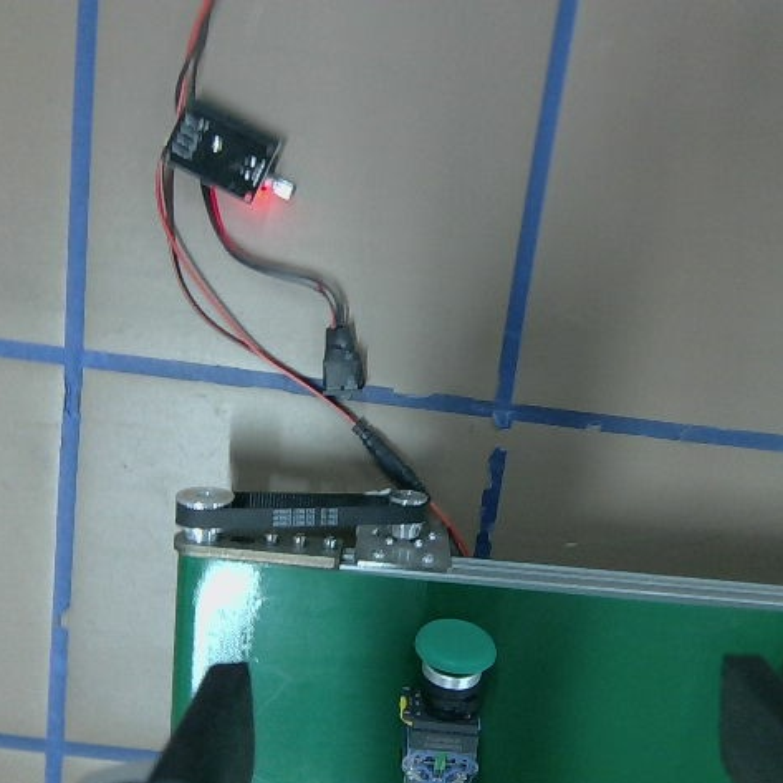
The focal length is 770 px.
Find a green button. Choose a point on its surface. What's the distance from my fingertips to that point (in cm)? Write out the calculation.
Where the fingertips would meet: at (479, 675), depth ≈ 16.0 cm
Green button: at (454, 646), depth ≈ 37.7 cm
Forward = object depth - fingertip depth = 37.7 - 16.0 = 21.7 cm
Right of the fingertips ≈ 0.4 cm
Down from the fingertips ≈ 6.3 cm
Distance = sqrt(forward^2 + right^2 + down^2) = sqrt(21.7^2 + 0.4^2 + 6.3^2) = 22.6 cm
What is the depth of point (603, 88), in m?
0.406
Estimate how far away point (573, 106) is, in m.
0.408
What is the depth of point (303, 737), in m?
0.392
